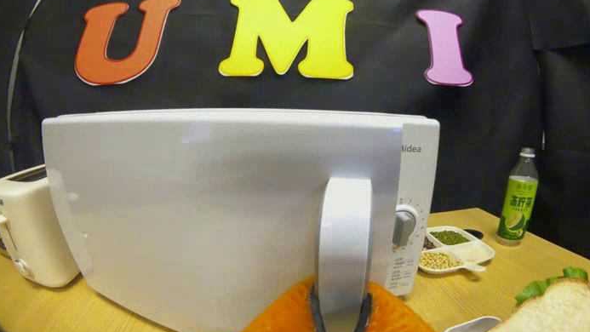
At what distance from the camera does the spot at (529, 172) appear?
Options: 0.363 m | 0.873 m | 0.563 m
0.363 m
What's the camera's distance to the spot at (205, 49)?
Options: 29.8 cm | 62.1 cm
62.1 cm
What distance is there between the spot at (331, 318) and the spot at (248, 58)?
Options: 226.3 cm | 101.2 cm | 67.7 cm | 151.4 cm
67.7 cm
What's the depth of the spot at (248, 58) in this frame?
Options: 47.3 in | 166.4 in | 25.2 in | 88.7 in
25.2 in
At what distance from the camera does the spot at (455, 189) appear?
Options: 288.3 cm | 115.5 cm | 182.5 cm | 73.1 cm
73.1 cm
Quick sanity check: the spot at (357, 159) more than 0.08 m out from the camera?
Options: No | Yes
Yes
